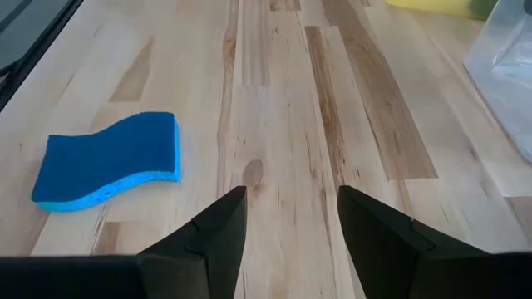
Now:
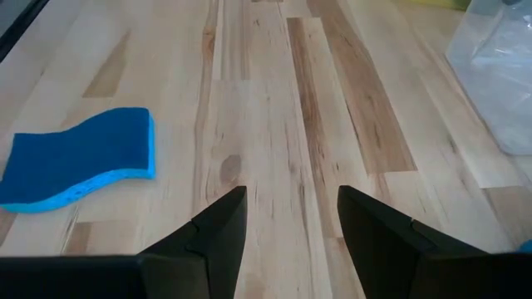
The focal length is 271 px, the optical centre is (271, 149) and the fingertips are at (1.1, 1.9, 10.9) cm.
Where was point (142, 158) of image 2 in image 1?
[167, 161]
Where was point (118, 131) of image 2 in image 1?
[145, 135]
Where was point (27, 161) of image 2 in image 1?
[60, 162]
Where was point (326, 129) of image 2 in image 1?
[345, 135]
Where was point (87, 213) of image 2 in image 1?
[116, 213]
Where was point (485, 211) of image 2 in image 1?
[508, 220]
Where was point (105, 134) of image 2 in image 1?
[132, 138]
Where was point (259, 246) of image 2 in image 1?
[282, 249]
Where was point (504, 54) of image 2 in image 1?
[525, 63]
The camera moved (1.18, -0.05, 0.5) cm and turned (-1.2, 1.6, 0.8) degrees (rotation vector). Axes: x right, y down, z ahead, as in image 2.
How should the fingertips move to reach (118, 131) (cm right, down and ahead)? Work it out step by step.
In image 1: (145, 135)
Lens distortion: small
With the camera's turn undone = (145, 135) rotated by (1.2, -1.6, -0.8) degrees = (135, 131)
Disparity in x = 135 - 118 = 17 px
Pixels from centre = 135 - 271 = -136 px
Depth = (focal length · move right - pixels from centre · move ahead) / disparity = (271 · 1.18 - (-136) · 0.5) / 17 = (319.78 - (-68)) / 17 = 387.78 / 17 = 22.8 cm
Right of the camera ≈ -13.0 cm
Down from the camera ≈ -1.6 cm
From the fingertips = (right, down, depth) - fingertips = (-13.0, -1.6, 22.8) - (1.1, 1.9, 10.9) = (-14.1, -3.5, 11.9) cm
Between the fingers? no
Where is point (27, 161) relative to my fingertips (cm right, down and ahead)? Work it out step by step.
In image 1: (60, 162)
Lens distortion: small
With the camera's turn undone = (60, 162) rotated by (1.2, -1.6, -0.8) degrees = (48, 160)
Disparity in x = 48 - 27 = 21 px
Pixels from centre = 48 - 271 = -223 px
Depth = (focal length · move right - pixels from centre · move ahead) / disparity = (271 · 1.18 - (-223) · 0.5) / 21 = (319.78 - (-111.5)) / 21 = 431.28 / 21 = 20.5 cm
Right of the camera ≈ -18.7 cm
Down from the camera ≈ 0.9 cm
From the fingertips = (right, down, depth) - fingertips = (-18.7, 0.9, 20.5) - (1.1, 1.9, 10.9) = (-19.8, -1.0, 9.6) cm
Between the fingers? no
